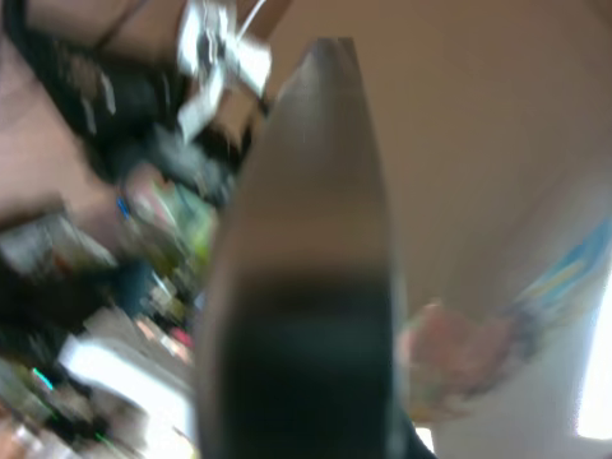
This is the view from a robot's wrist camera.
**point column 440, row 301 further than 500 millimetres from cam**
Yes.

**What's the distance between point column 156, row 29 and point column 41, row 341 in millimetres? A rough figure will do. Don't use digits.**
Three hundred fifty-six millimetres.

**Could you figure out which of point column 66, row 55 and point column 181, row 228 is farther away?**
Point column 181, row 228.

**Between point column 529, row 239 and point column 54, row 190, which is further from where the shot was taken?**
Point column 529, row 239.

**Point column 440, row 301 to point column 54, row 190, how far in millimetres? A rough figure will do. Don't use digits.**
Seven hundred eighty-five millimetres.

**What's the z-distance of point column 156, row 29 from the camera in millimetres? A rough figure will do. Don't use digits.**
Four hundred eighty-five millimetres.

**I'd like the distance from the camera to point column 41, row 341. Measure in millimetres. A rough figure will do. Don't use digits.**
Four hundred twenty-seven millimetres.

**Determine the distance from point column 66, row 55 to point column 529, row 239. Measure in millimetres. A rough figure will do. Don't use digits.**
Eight hundred eighty-eight millimetres.

